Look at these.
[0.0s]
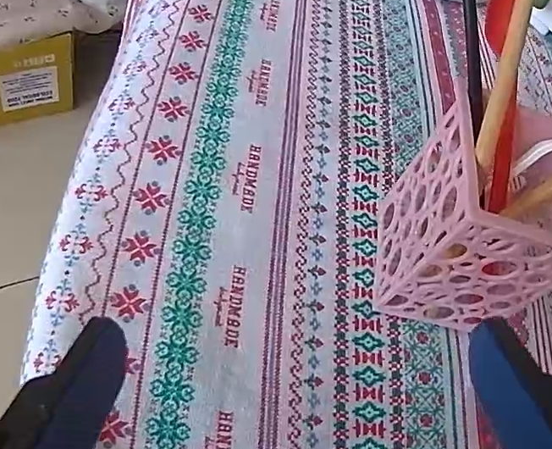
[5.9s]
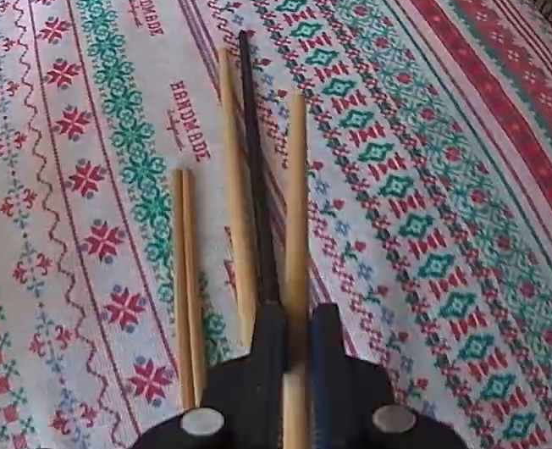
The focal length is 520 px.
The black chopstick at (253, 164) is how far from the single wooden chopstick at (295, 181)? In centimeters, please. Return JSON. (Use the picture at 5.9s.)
{"value_cm": 5.8}
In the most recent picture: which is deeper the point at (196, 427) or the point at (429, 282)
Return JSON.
{"value": "point at (429, 282)"}
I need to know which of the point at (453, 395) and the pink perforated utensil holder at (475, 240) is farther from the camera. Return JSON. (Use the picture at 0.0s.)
{"value": "point at (453, 395)"}
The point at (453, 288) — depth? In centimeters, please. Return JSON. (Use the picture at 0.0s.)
{"value_cm": 22.9}
